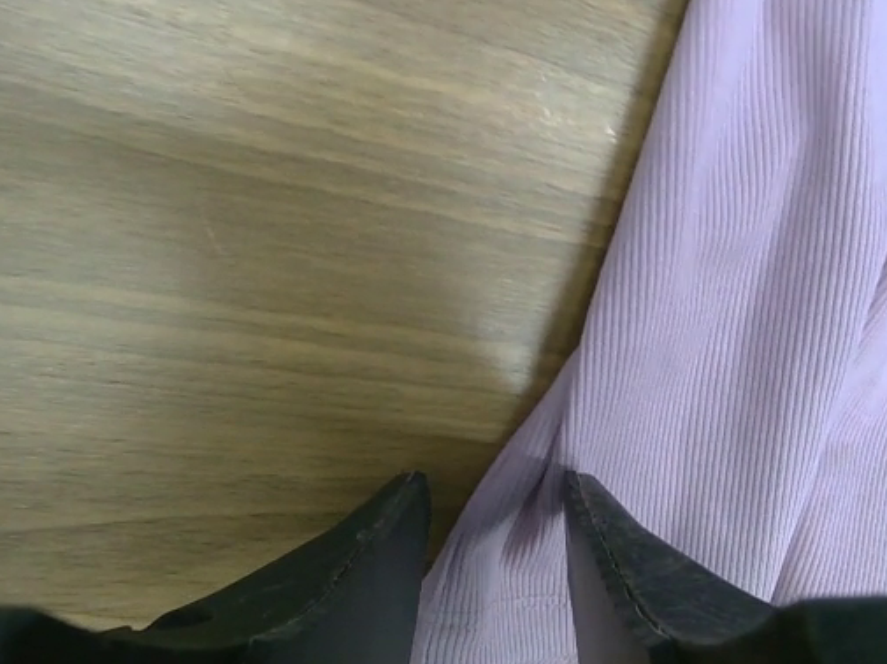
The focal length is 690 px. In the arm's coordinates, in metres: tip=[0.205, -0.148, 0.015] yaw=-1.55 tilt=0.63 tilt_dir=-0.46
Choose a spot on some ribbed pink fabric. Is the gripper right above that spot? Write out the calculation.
Ribbed pink fabric: pixel (819, 382)
Where the gripper would land: (489, 478)
Offset right in the picture: about 0.072 m
Offset up in the picture: about 0.018 m
Picture right, in the arm's axes = (cos(yaw), sin(yaw)) = (cos(-1.55), sin(-1.55)) = (0.021, -1.000)
Picture up, in the arm's axes = (-sin(yaw), cos(yaw)) = (1.000, 0.021)
Move = offset right * picture right + offset up * picture up = 0.072 * (0.021, -1.000) + 0.018 * (1.000, 0.021) = (0.020, -0.072) m
Goal = tip + move = (0.205, -0.148) + (0.020, -0.072) = (0.225, -0.220) m
Length of the move = sqrt(0.020^2 + (-0.072)^2) = 0.075 m
Lined up (within 0.02 m)? 0.075 >= 0.02, so no
